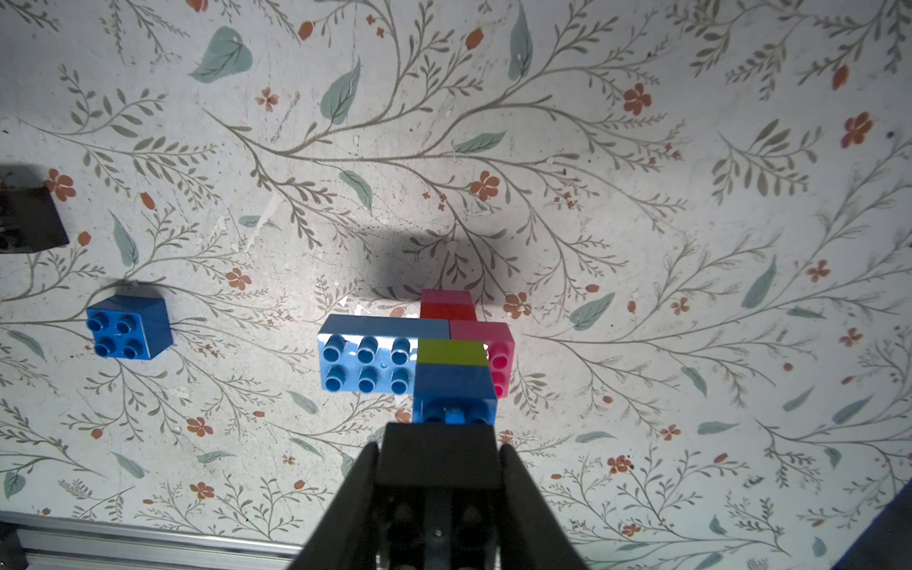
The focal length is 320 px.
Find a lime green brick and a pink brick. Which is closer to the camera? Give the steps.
Lime green brick: pixel (457, 353), depth ≈ 14.4 cm
Pink brick: pixel (432, 295), depth ≈ 19.9 cm
Depths: 14.4 < 19.9
Answer: lime green brick
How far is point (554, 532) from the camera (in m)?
0.063
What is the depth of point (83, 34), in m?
0.159
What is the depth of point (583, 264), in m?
0.204
